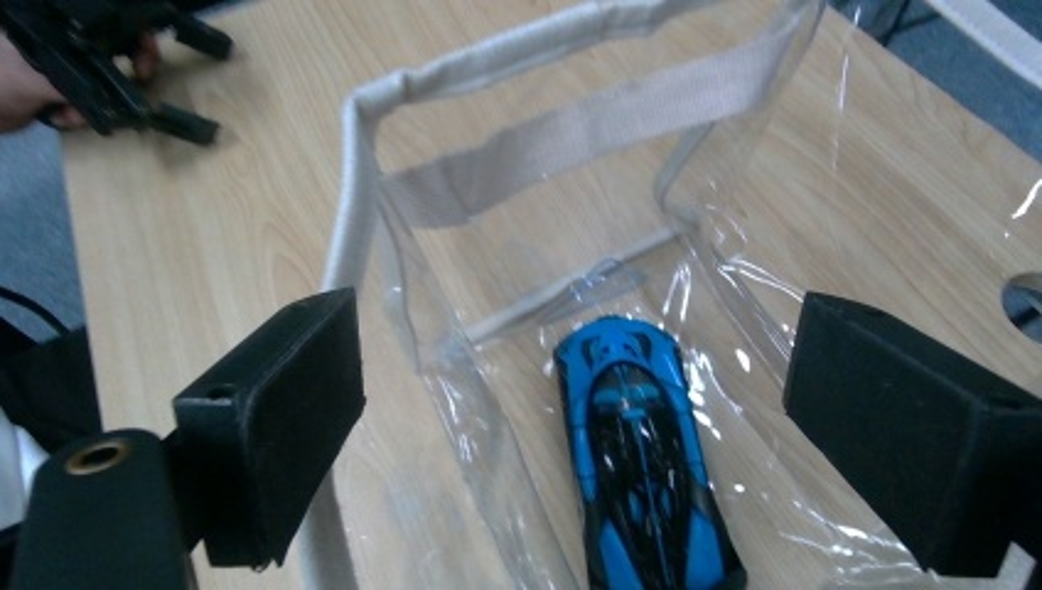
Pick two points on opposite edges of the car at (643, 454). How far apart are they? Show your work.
Physical size ≈ 6.3 cm
Opposite edges: (573, 465), (700, 446)
Size in the image = √((700 − 573)² + (465 − 446)²) = 128 px
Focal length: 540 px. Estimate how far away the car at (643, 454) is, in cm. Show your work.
Distance from the camera = focal length × physical size / size in the image = 540 × 6.3 / 128 = 26.6 cm
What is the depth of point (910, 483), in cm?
7.0
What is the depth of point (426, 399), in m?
0.306
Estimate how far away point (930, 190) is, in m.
0.352
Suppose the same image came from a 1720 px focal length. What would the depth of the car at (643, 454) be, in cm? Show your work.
Distance from the camera = focal length × physical size / size in the image = 1720 × 6.3 / 128 = 84.7 cm
